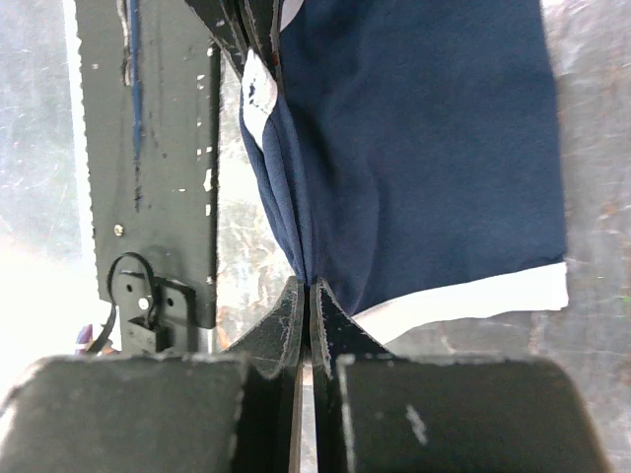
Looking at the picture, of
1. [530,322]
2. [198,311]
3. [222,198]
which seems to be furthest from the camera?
[198,311]

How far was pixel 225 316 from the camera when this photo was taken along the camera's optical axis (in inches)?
9.77

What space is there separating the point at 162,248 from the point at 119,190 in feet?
0.170

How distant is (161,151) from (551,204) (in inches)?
8.51

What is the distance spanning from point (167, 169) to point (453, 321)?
7.48 inches

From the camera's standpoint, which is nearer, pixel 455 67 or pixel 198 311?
pixel 455 67

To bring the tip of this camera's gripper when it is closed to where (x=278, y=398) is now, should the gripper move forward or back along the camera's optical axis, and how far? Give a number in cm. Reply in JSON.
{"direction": "back", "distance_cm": 10.4}

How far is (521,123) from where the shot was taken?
0.146m

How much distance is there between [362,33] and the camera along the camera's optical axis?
0.532 feet

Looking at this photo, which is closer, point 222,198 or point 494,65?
point 494,65

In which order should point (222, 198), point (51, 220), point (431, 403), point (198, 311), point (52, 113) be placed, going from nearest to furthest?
point (431, 403), point (222, 198), point (198, 311), point (52, 113), point (51, 220)

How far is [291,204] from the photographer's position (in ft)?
0.462

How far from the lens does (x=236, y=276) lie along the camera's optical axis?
23.7 cm

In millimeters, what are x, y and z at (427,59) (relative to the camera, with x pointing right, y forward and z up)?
(46, 156, 72)

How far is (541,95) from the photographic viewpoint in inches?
5.62

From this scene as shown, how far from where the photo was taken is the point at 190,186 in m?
0.239

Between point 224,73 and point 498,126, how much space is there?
5.73 inches

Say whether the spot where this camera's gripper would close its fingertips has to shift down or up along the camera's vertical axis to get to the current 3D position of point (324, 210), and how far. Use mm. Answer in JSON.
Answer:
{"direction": "up", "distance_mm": 33}

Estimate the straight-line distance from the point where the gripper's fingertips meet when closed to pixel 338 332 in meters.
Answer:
0.056

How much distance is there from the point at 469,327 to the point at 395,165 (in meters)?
0.082

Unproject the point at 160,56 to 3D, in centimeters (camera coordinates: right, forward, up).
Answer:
(-9.2, 23.1, 10.9)

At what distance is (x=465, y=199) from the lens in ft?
0.521

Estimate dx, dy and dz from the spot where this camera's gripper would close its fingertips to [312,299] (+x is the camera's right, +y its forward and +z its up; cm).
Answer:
(0.1, -2.6, 0.1)

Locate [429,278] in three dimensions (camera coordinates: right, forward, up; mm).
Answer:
(52, 172, -18)

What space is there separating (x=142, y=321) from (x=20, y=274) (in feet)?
0.560

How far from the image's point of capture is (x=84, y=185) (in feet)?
0.931

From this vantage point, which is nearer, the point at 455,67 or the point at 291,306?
the point at 291,306
